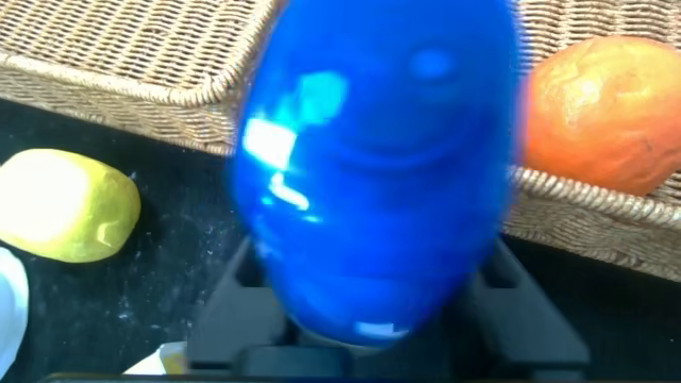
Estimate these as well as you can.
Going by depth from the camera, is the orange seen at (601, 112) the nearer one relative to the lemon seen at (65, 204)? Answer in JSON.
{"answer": true}
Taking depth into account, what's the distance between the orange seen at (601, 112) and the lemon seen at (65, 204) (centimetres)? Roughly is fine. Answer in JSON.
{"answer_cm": 25}
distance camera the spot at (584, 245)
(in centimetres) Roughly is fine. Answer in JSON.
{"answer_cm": 17}
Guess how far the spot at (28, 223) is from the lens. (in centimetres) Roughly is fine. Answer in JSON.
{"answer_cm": 18}
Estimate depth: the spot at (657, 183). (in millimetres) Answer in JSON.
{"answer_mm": 136}
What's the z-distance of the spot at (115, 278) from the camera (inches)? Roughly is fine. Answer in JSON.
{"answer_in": 8}
